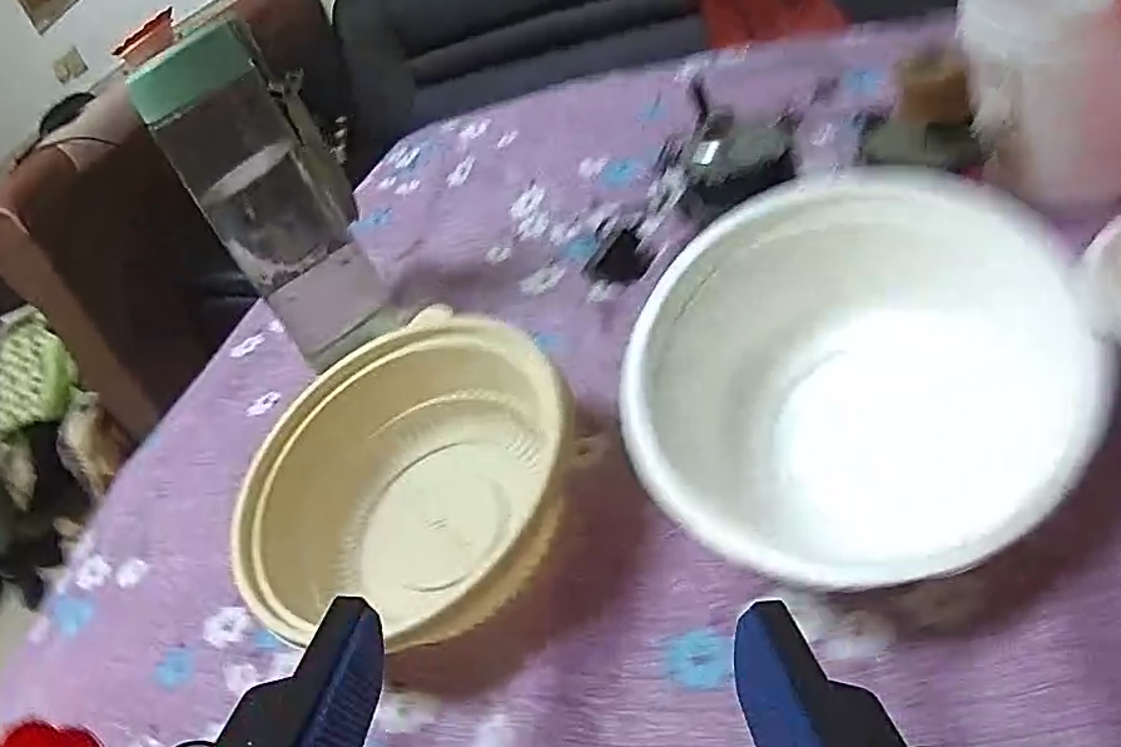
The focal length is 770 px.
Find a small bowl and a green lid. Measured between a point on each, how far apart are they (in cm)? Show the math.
Small bowl: pixel (410, 476), depth ~ 33.2 cm
Green lid: pixel (214, 58), depth ~ 32.6 cm
Gap across the image ~ 22.9 cm
Depth gap = 33.2 - 32.6 = 0.6 cm
Distance = sqrt(gap across the image**2 + depth gap**2) = sqrt(22.9**2 + 0.6**2) = 22.9 cm
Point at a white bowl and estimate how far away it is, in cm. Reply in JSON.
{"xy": [868, 380], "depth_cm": 26.5}
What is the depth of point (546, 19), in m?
1.33
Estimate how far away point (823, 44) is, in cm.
50.5
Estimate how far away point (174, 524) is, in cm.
38.5
